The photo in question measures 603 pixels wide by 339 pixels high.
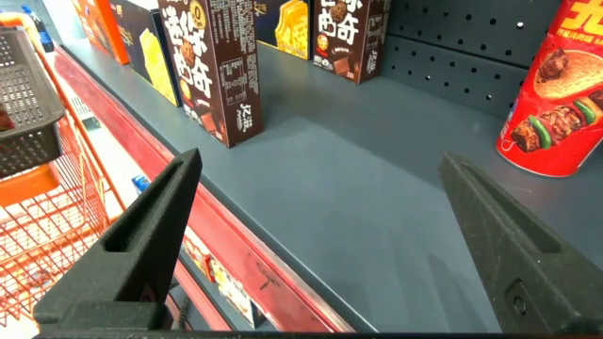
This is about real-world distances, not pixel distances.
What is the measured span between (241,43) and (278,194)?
138mm

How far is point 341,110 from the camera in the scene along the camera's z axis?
1.187 feet

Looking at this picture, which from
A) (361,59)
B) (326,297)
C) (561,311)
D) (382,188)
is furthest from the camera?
(361,59)

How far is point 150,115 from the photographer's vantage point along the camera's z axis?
1.173ft

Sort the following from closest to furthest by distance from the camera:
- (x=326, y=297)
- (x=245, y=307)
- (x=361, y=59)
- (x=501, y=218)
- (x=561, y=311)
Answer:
(x=561, y=311) → (x=501, y=218) → (x=326, y=297) → (x=361, y=59) → (x=245, y=307)

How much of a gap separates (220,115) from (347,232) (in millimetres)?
161

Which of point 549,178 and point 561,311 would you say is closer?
point 561,311

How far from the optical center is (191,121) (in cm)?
34.4

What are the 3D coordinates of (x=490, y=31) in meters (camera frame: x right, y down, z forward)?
(0.197, -0.144, 0.317)

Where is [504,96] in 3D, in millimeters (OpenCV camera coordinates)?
(224, -80, 335)

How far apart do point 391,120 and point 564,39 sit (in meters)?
0.16

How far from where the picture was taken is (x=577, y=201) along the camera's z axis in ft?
0.83

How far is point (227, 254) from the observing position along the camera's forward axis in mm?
251

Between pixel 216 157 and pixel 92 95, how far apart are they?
0.920ft

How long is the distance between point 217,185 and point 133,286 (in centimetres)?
20.1

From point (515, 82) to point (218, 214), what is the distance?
0.33 meters

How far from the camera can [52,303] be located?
6.1 cm

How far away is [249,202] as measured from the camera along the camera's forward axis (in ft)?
0.82

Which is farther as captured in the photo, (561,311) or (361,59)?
(361,59)

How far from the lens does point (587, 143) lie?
0.25m

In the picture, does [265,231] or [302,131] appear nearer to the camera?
[265,231]

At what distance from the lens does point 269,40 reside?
515 millimetres

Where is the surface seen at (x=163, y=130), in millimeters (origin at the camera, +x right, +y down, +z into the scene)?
(-149, -43, 334)
